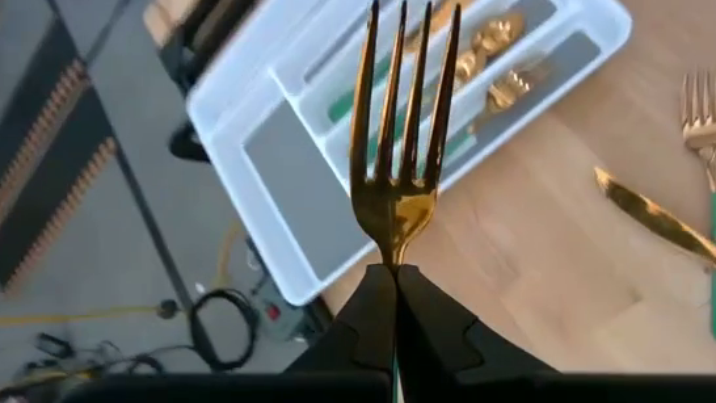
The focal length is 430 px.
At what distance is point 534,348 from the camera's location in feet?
1.195

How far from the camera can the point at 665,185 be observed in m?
0.325

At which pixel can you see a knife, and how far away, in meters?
[665,225], 0.319 meters

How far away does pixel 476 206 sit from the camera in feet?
1.301

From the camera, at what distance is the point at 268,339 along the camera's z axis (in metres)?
1.588

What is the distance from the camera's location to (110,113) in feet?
7.153

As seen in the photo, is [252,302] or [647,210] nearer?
[647,210]

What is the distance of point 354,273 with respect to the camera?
0.456 m

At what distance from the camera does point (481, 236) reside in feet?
1.288

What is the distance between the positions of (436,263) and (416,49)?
0.704 ft

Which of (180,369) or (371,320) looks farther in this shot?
(180,369)

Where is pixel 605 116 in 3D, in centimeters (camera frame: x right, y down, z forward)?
(20.4, -7.0, 34.9)

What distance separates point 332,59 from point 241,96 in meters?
0.116

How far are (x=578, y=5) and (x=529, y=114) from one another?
4.27 inches

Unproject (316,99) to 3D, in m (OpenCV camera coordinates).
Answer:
(-0.045, -0.111, 0.465)

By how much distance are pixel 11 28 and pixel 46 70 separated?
23.61 inches

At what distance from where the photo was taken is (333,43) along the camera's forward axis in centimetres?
48.6

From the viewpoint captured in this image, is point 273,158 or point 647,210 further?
point 273,158
